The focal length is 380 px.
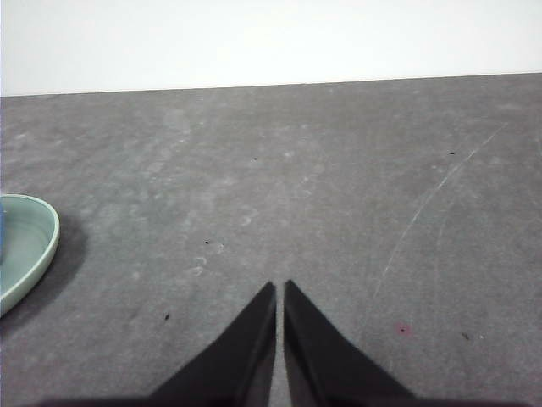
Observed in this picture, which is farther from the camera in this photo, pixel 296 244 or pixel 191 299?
pixel 296 244

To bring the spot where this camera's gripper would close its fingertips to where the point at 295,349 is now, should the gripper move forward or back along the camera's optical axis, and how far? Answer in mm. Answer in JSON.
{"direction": "back", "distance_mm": 27}

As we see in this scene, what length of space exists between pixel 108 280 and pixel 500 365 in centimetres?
27.4

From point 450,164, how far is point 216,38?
1.477ft

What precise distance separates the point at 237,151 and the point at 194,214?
137mm

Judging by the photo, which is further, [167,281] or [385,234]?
[385,234]

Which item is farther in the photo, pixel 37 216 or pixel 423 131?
pixel 423 131

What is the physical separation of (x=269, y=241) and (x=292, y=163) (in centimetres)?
14.3

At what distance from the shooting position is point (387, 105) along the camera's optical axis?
1.881ft

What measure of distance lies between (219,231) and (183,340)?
115 mm

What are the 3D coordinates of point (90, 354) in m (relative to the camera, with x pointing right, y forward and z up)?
(-0.119, 0.243, -0.097)

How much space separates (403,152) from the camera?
447mm

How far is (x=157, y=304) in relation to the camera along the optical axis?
0.274 m

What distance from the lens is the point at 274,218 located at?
1.164 ft

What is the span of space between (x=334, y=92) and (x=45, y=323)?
0.523 metres

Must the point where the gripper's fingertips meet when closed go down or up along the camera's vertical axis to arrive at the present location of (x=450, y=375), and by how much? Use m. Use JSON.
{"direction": "down", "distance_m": 0.068}

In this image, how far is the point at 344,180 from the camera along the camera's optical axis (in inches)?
15.92

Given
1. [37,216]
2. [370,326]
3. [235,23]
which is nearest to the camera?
[370,326]

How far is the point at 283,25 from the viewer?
0.641m

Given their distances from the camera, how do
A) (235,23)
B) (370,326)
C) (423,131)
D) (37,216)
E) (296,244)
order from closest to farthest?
(370,326), (296,244), (37,216), (423,131), (235,23)

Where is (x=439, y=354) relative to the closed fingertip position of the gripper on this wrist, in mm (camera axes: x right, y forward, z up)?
(96, 106, -61)

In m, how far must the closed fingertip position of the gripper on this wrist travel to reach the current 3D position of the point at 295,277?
0.168

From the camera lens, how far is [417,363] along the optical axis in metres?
0.225

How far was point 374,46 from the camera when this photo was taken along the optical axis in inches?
25.47

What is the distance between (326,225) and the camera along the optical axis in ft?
1.118

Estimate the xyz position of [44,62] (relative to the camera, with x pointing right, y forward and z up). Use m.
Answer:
(-0.429, 0.705, 0.258)

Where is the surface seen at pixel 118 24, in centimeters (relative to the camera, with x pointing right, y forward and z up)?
(-27.4, 66.0, 30.6)
